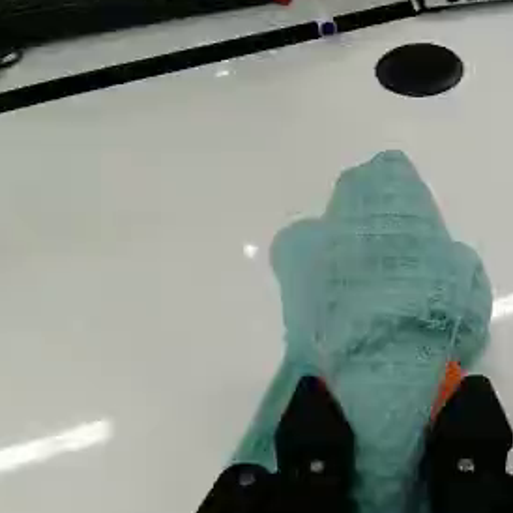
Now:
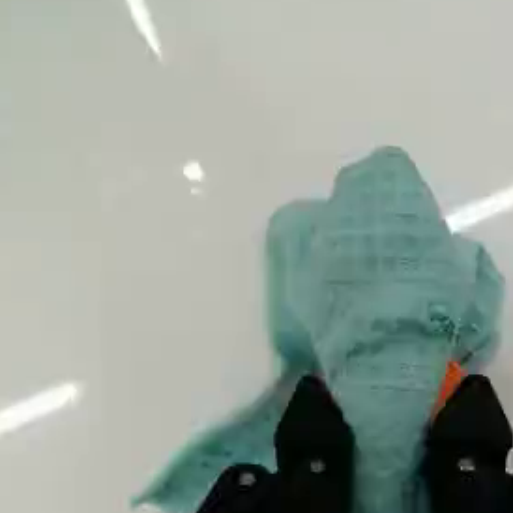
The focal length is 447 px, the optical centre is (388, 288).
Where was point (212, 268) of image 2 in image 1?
hidden
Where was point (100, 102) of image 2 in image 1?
[299, 193]
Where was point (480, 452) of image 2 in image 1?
on the gripper
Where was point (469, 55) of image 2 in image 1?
out of view
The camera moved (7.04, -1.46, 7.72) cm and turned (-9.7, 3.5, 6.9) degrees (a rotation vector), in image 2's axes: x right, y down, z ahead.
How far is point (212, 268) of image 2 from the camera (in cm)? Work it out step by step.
Same point in image 1: hidden, so can't triangulate
Depth ~ 23.4 cm
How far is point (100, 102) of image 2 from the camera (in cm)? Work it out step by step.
Same point in image 1: (299, 193)
Lens distortion: small
With the camera's turn undone = (299, 193) rotated by (9.7, -3.5, -6.9) degrees = (249, 122)
Disparity in x = 249 - 100 = 149 px
Pixels from centre = 249 - 388 = -139 px
Depth = (focal length * move right - pixels from centre * move ahead) / disparity = (447 * 7.04 - (-139) * 7.72) / 149 = (3146.88 - (-1073.08)) / 149 = 4219.96 / 149 = 28.3 cm
